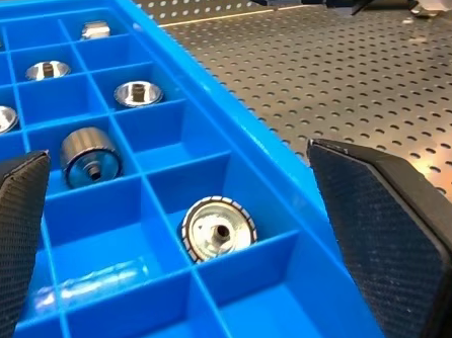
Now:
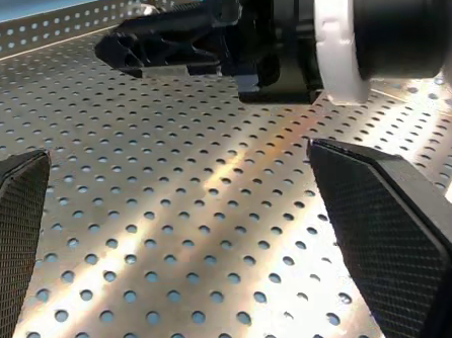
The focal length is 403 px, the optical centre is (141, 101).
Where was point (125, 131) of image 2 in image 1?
[354, 82]
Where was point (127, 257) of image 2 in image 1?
hidden
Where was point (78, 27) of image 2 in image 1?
out of view
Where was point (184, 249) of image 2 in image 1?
hidden
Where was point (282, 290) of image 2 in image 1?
out of view
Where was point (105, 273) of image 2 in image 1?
hidden
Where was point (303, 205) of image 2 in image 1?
out of view
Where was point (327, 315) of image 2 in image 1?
out of view
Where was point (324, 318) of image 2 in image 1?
out of view
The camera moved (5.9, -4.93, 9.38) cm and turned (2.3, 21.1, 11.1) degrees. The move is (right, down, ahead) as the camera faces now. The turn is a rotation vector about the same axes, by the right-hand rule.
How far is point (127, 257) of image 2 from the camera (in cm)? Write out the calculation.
Same point in image 1: hidden, so can't triangulate
Estimated depth ≈ 21.8 cm
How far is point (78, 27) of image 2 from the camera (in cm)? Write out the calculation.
Same point in image 1: out of view, so can't triangulate
Estimated depth ≈ 48.7 cm
